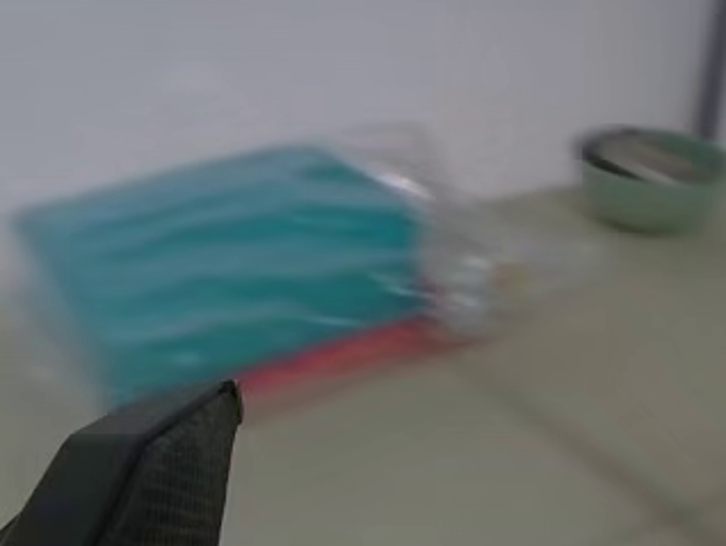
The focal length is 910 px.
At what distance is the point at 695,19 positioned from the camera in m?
0.869

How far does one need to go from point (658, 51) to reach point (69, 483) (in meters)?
0.884

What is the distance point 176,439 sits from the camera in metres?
0.084

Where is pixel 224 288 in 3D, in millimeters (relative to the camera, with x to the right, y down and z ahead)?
(-80, 11, 539)

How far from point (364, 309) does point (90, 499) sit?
47.9 cm

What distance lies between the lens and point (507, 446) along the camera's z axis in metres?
0.488

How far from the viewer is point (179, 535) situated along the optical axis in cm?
8.1

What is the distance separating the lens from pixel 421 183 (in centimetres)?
65.8

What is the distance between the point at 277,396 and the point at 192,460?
0.449m

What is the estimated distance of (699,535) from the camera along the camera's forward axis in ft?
1.380

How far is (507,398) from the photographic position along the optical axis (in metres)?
0.528

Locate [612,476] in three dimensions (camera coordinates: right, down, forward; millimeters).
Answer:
(132, 108, 463)

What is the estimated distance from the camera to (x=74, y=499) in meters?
0.071

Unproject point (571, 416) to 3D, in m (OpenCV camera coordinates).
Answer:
(0.120, 0.083, 0.509)

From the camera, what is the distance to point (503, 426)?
0.505m
